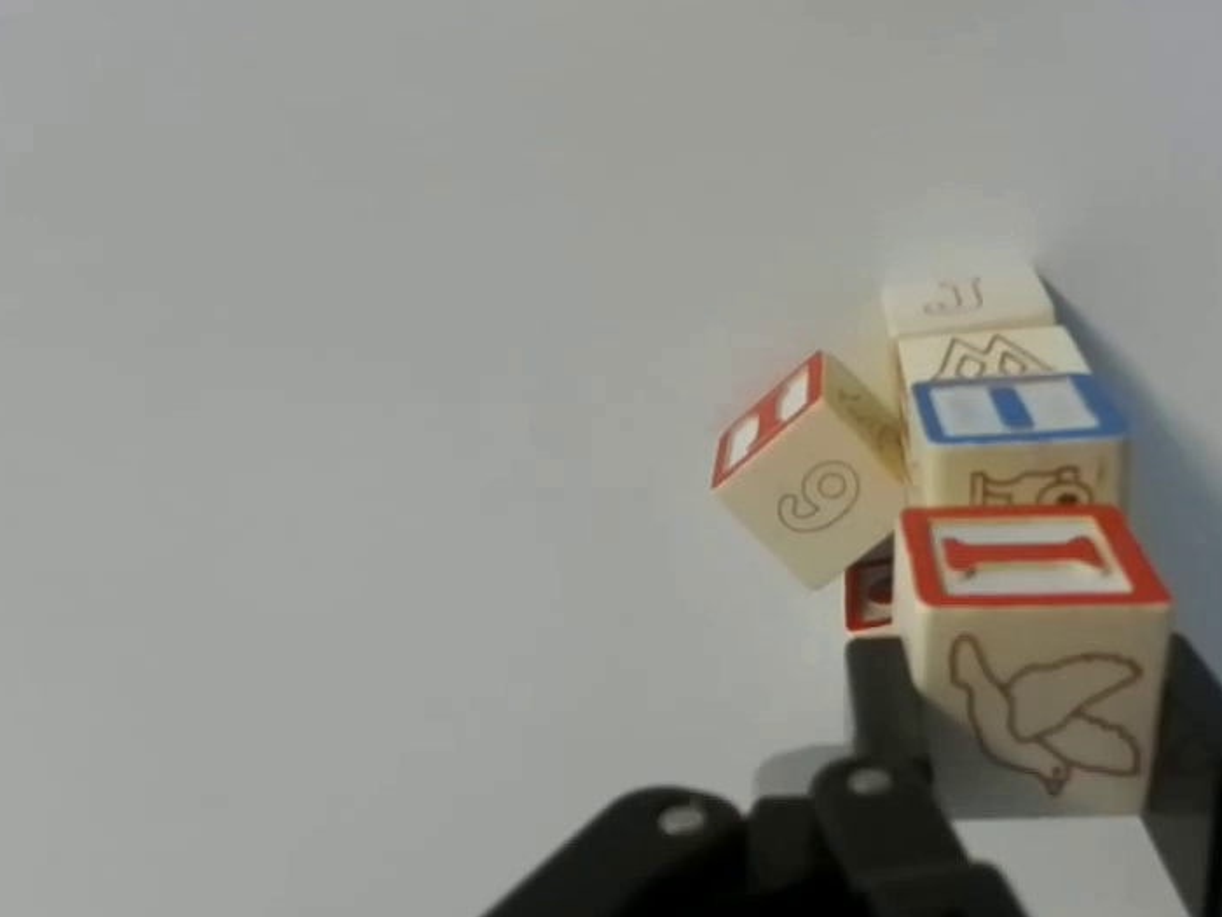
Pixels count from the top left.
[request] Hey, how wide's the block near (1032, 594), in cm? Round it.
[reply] 3 cm
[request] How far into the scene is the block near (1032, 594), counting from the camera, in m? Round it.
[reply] 0.15 m
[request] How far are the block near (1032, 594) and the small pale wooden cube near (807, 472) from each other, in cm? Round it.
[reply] 10 cm
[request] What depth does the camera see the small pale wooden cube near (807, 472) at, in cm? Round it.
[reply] 24 cm
